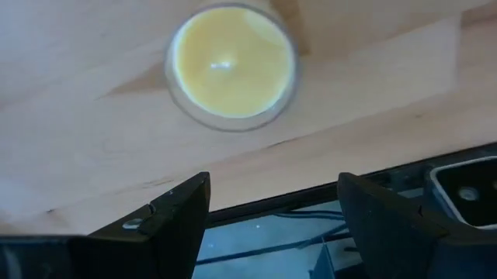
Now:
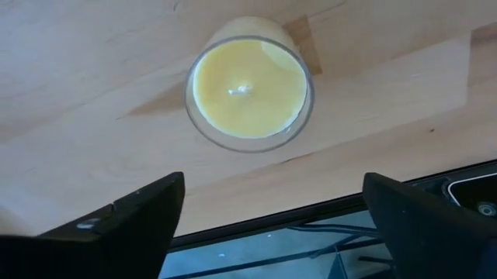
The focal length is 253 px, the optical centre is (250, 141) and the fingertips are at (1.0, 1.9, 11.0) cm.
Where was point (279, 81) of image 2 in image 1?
[264, 56]
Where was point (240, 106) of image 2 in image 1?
[223, 83]
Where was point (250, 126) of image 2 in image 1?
[234, 104]
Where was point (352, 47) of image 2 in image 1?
[341, 26]
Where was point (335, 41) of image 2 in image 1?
[324, 19]
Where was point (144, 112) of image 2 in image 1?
[124, 91]
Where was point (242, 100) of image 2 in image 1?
[226, 76]
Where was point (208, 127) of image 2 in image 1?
[191, 106]
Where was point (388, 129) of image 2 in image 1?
[377, 114]
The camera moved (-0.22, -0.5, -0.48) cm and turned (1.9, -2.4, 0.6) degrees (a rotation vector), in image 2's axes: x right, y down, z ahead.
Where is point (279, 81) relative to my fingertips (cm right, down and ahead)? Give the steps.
Match in image 1: (264, 56)
Lens distortion: small
Without the rotation = (264, 56) rotated by (-1.9, 2.4, -0.6) degrees = (274, 65)
Parallax in y = 65 - 81 = -16 px
Pixels from centre = 65 - 141 = -76 px
Depth = (focal length * move down - pixels from centre * move ahead) / parallax = (253 * (-0.5) - (-76) * (-0.48)) / (-16) = (-126.5 - 36.48) / (-16) = -162.98 / (-16) = 10.2 cm
Right of the camera = (x - centre x) * depth / focal length = (279 - 250) * 10.2 / 253 = 1.2 cm
Down from the camera = (y - centre y) * depth / focal length = (81 - 141) * 10.2 / 253 = -2.4 cm
From the fingertips = (right, down, depth) - fingertips = (1.2, -2.4, 10.2) - (1.0, 1.9, 11.0) = (0.2, -4.3, -0.8) cm
Between the fingers? no
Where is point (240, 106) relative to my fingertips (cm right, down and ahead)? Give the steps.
Match in image 1: (223, 83)
Lens distortion: small
Without the rotation = (223, 83) rotated by (-1.9, 2.4, -0.6) degrees = (233, 92)
Parallax in y = 92 - 106 = -14 px
Pixels from centre = 92 - 141 = -49 px
Depth = (focal length * move down - pixels from centre * move ahead) / parallax = (253 * (-0.5) - (-49) * (-0.48)) / (-14) = (-126.5 - 23.52) / (-14) = -150.02 / (-14) = 10.7 cm
Right of the camera = (x - centre x) * depth / focal length = (240 - 250) * 10.7 / 253 = -0.4 cm
Down from the camera = (y - centre y) * depth / focal length = (106 - 141) * 10.7 / 253 = -1.5 cm
From the fingertips = (right, down, depth) - fingertips = (-0.4, -1.5, 10.7) - (1.0, 1.9, 11.0) = (-1.4, -3.4, -0.3) cm
Between the fingers? no
